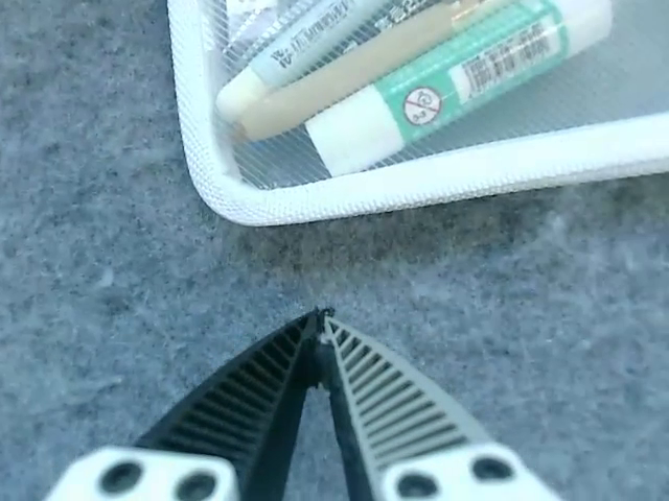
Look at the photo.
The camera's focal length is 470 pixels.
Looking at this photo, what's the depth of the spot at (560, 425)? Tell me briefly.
Roughly 12.5 centimetres from the viewpoint.
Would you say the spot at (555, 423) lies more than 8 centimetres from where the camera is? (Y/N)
Y.
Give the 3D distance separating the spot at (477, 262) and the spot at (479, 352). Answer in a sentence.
They're about 2.5 centimetres apart.
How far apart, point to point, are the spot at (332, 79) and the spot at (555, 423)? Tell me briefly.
About 10.9 centimetres, straight-line.
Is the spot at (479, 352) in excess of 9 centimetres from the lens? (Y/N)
Y.
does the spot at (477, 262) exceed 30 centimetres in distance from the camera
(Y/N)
N.
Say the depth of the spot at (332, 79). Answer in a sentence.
It's about 12.9 centimetres away.
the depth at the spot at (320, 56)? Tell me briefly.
Close to 13.0 centimetres.
